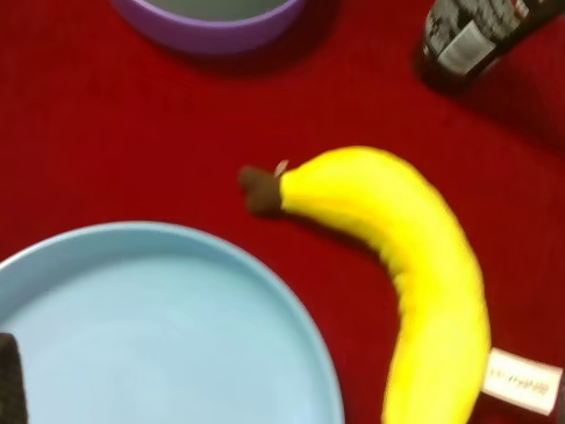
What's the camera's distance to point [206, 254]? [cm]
37.3 centimeters
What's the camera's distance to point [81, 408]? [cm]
35.9 centimeters
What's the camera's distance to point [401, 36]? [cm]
46.1 centimeters
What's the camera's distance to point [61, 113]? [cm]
40.6 centimeters
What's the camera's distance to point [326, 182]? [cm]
38.1 centimeters
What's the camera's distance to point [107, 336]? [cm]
37.1 centimeters
